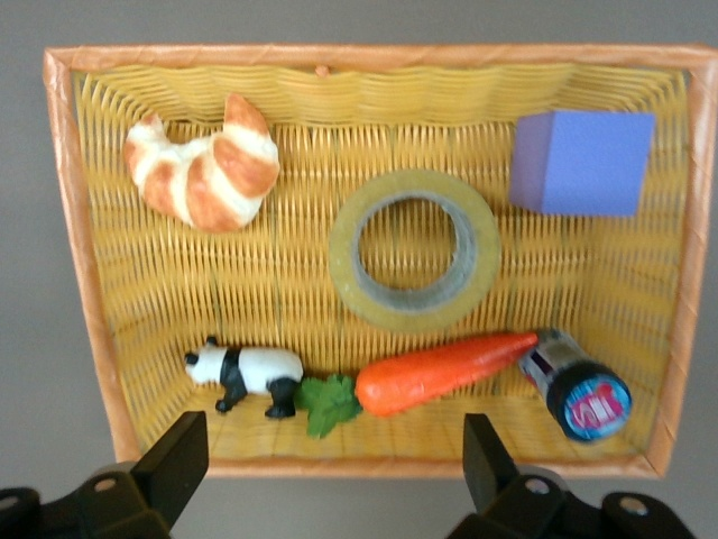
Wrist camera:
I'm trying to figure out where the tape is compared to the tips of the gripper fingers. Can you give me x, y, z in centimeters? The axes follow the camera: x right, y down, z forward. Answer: 5.8, -3.9, 13.3
